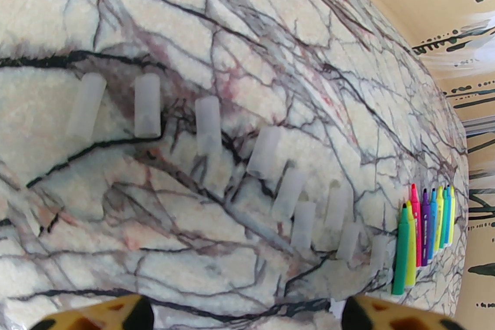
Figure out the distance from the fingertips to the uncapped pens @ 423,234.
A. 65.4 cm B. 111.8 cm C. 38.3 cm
C. 38.3 cm
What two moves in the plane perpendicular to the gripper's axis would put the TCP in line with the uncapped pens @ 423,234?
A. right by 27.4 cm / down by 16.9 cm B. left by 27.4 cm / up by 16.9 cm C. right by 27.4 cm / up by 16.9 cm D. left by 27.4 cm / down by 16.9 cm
A. right by 27.4 cm / down by 16.9 cm
